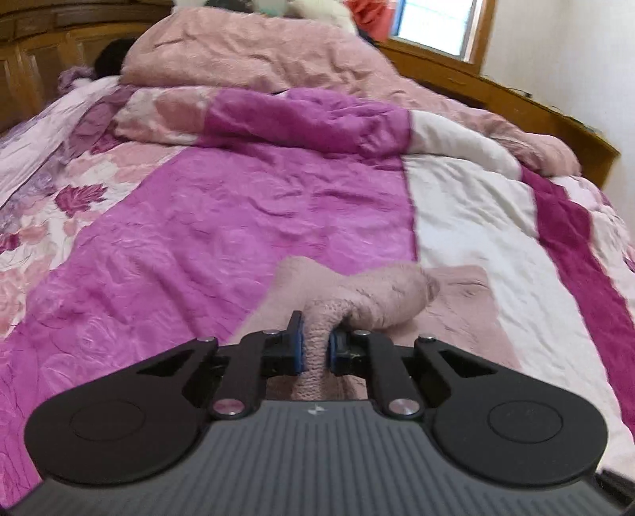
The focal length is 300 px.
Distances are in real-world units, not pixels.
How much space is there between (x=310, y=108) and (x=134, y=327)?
17.12 inches

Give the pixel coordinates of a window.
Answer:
(436, 28)

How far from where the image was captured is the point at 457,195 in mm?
478

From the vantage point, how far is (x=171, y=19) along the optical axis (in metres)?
0.668

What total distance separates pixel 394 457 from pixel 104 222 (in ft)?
1.304

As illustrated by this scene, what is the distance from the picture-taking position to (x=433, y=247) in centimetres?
36.7

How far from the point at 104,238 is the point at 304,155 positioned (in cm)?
34.3

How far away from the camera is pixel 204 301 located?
9.62 inches

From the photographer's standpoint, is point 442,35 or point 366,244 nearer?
point 366,244

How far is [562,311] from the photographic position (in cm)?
30.5

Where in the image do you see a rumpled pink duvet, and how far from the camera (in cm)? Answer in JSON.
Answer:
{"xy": [246, 52], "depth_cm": 65.3}

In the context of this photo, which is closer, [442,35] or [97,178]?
[97,178]

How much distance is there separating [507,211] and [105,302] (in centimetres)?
61.4

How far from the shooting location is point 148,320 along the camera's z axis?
0.730ft

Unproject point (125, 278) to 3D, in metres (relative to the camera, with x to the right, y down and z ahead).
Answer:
(-0.192, 0.029, 0.250)

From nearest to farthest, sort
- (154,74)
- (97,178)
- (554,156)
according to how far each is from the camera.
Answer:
(97,178)
(154,74)
(554,156)

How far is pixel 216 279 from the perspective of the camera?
0.265 m

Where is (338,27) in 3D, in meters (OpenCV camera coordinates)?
(0.071, -0.767, 0.817)

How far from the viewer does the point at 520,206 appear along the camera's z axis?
1.559ft
